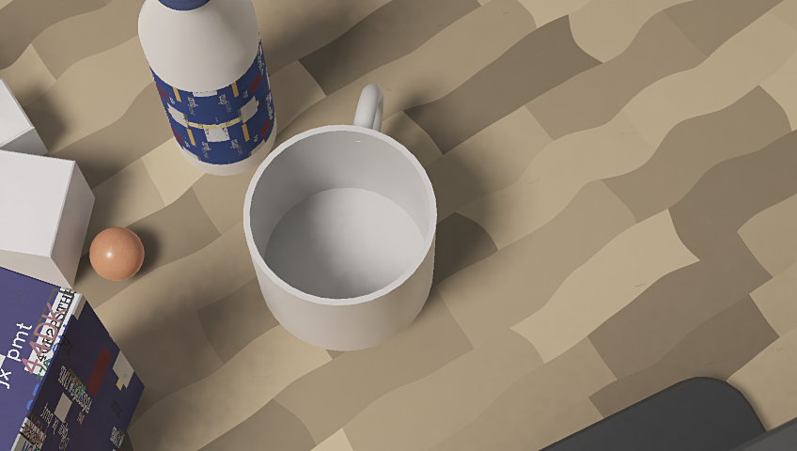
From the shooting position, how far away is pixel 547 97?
0.784 m

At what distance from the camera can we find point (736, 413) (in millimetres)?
712

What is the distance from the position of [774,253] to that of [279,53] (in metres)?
0.284

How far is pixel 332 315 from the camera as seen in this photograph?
2.222 feet

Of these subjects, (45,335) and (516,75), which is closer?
(45,335)

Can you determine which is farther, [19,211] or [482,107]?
[482,107]

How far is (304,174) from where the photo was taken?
0.731 m

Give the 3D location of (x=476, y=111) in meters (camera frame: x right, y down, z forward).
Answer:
(0.042, -0.061, 0.781)

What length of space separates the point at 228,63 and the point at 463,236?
167mm

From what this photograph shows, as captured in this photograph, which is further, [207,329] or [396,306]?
[207,329]

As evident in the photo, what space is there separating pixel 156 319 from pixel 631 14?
12.07 inches

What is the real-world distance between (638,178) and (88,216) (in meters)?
0.289

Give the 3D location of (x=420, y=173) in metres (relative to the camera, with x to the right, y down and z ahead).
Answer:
(0.010, -0.025, 0.685)

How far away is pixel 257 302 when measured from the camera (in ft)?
2.439

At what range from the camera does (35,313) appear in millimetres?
583

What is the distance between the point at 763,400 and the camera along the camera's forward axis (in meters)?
0.725

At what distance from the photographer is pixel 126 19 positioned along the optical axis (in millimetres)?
801
